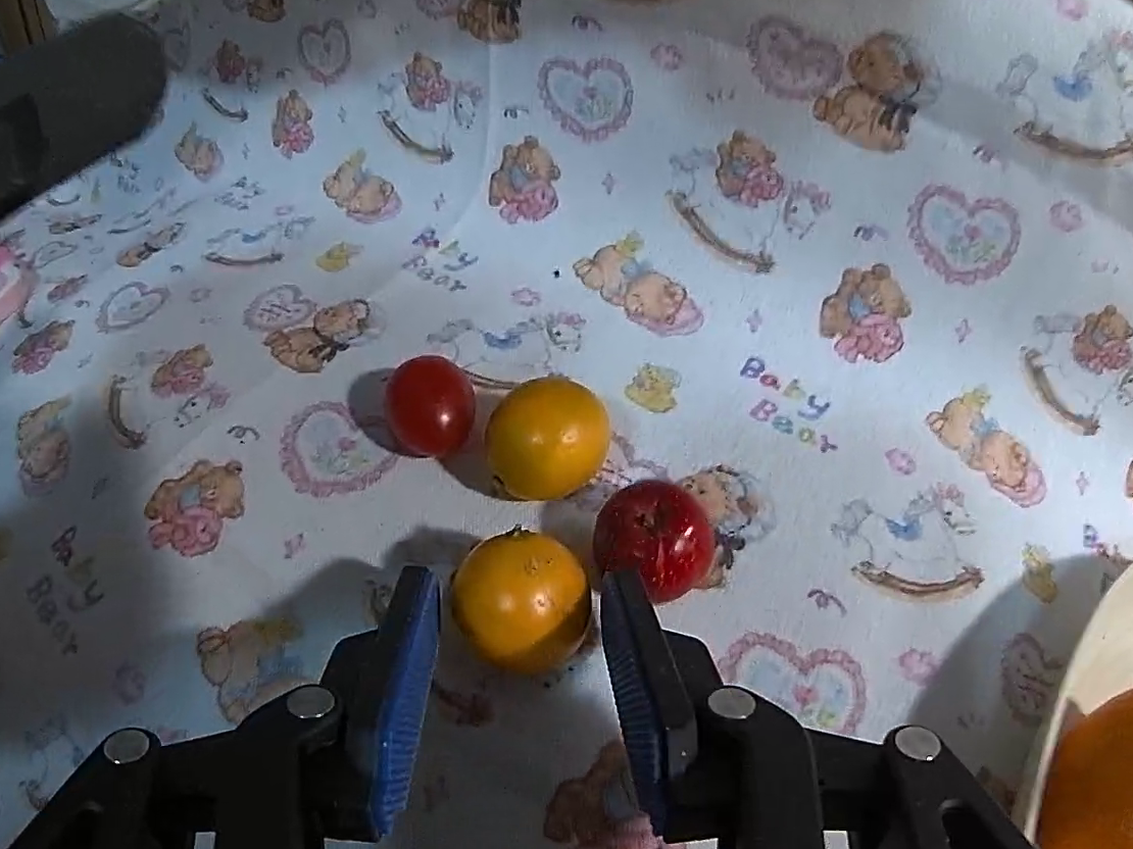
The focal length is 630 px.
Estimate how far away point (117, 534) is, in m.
0.146
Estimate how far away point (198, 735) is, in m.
0.112
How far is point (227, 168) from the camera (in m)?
0.291
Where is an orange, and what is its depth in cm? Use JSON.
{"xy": [522, 606], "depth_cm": 11.2}
